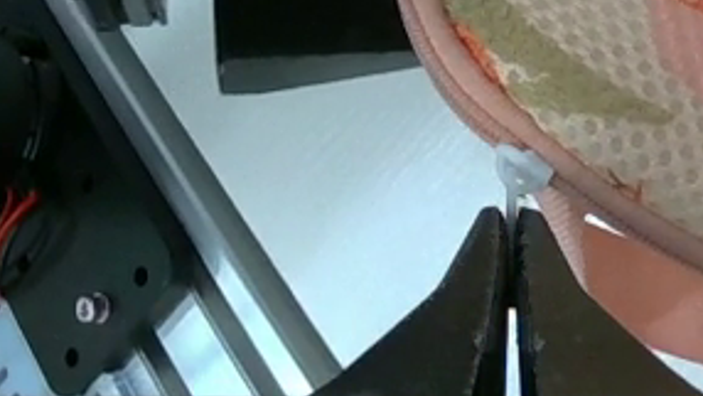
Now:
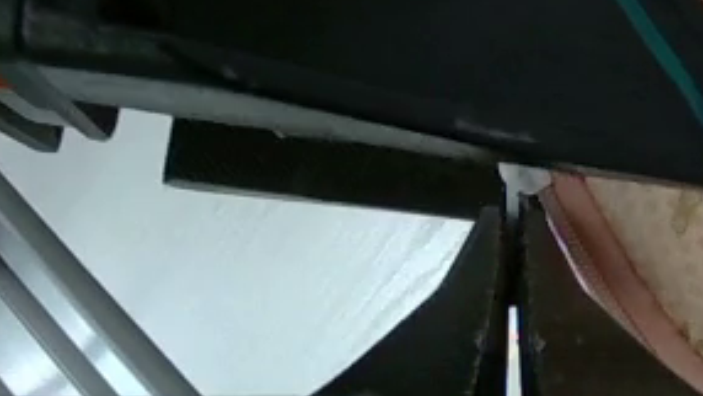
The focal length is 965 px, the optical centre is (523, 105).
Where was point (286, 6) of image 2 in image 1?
moved
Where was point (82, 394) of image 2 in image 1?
out of view
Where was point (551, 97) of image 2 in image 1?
moved
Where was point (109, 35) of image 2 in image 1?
moved
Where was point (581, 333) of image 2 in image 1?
on the gripper
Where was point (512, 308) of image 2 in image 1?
on the gripper
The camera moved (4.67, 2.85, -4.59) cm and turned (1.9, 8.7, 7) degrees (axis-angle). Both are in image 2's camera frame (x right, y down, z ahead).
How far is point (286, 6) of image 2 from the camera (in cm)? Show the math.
Same point in image 1: it moved, so can't triangulate
Estimated depth ≈ 9.9 cm
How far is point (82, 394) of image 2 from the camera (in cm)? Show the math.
Same point in image 1: out of view, so can't triangulate
Estimated depth ≈ 30.9 cm
